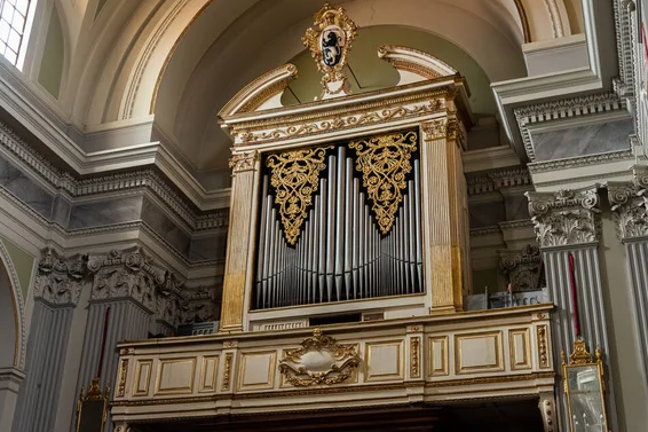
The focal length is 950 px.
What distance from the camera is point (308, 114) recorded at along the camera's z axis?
13.0 metres

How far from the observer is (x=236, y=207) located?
42.0 feet

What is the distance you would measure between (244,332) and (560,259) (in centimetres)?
384

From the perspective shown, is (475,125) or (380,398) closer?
(380,398)

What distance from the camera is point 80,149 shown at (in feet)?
43.2

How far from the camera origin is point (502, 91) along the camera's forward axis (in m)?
11.5

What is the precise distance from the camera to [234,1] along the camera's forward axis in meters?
14.7

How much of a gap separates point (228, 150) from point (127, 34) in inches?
91.6

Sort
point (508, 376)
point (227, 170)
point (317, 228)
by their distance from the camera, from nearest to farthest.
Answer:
point (508, 376)
point (317, 228)
point (227, 170)

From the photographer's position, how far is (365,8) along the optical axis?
1519 cm

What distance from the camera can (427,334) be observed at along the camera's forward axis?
10.8m

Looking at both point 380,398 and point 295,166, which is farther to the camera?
point 295,166

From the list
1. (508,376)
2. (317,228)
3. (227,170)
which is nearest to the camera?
(508,376)

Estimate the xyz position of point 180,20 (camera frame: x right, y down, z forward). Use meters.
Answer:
(-2.14, -2.92, 14.17)

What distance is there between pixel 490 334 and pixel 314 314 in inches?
89.5

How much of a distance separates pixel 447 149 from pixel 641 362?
373 cm

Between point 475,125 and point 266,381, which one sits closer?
point 266,381

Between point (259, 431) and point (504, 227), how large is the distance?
14.4 ft

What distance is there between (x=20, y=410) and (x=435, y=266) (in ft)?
17.9

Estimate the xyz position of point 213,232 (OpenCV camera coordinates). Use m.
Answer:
(-1.66, 0.24, 14.27)

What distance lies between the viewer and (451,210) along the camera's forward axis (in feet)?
38.5

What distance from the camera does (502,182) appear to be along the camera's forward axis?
13126 millimetres

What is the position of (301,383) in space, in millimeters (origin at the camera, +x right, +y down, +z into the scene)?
(-258, 1935, 10981)
